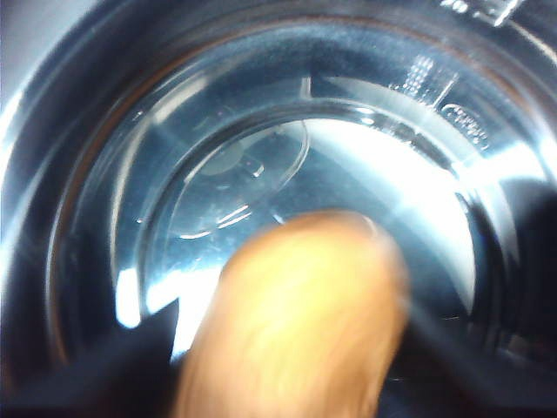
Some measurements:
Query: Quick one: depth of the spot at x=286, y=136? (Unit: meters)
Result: The camera is 0.155 meters from the spot at x=286, y=136.
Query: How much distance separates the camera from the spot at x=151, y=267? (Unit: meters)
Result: Somewhere near 0.156 meters.
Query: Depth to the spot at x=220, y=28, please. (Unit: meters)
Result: Depth: 0.124 meters.
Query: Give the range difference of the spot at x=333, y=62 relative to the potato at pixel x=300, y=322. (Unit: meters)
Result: It's 0.053 meters farther away.
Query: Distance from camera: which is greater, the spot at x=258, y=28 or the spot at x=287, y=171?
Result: Farther: the spot at x=287, y=171
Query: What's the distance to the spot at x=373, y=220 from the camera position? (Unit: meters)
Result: It's 0.150 meters away.
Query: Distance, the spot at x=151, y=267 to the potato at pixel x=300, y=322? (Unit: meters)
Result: The distance is about 0.094 meters.
